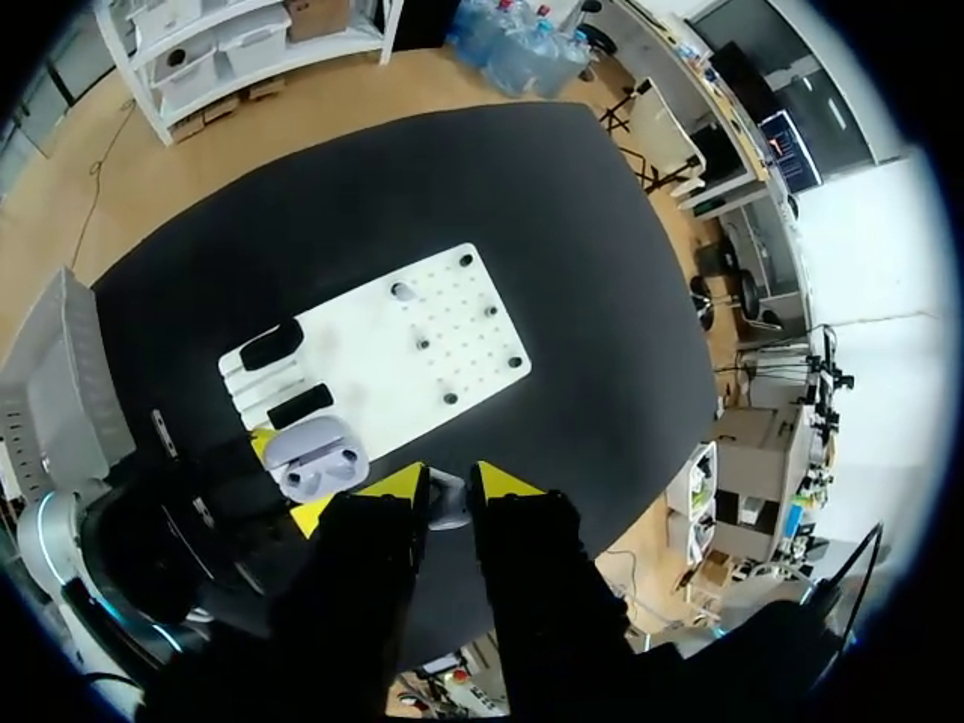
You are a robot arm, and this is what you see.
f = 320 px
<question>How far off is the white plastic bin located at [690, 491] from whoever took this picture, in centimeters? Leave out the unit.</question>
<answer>116.1</answer>
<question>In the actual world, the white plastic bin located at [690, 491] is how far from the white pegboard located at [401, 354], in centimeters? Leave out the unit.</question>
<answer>161.8</answer>
